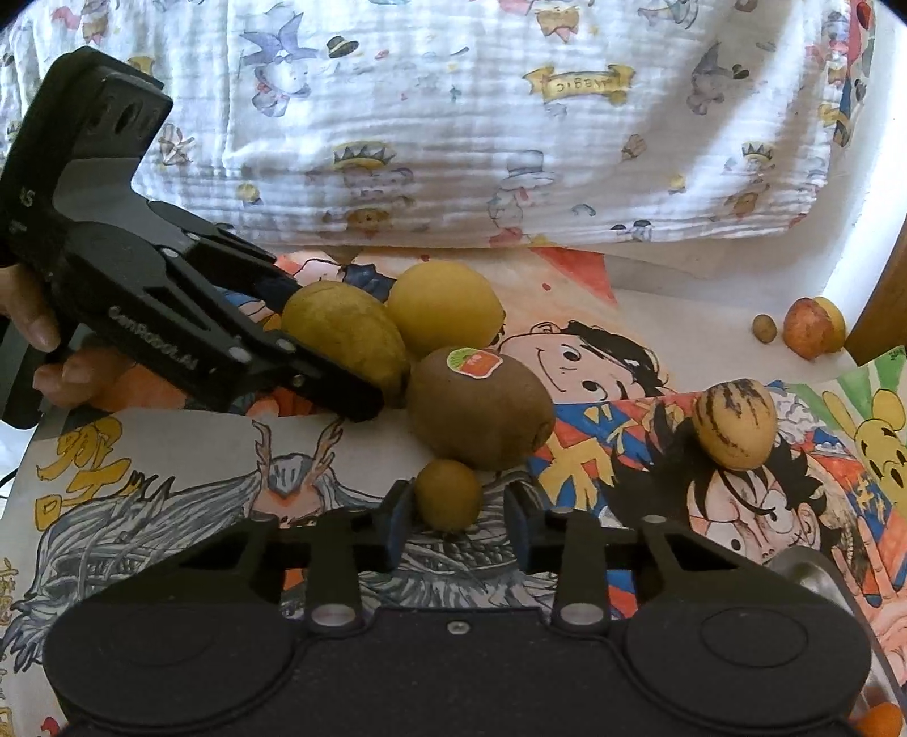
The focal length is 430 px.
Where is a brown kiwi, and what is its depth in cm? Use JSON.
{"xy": [477, 407], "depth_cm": 15.8}
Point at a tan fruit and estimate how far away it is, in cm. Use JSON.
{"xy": [735, 418], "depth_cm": 19.0}
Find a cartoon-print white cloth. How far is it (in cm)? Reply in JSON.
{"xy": [584, 123], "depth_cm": 22.2}
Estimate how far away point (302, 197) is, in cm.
23.4
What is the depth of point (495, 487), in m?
0.180
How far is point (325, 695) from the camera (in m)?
0.039
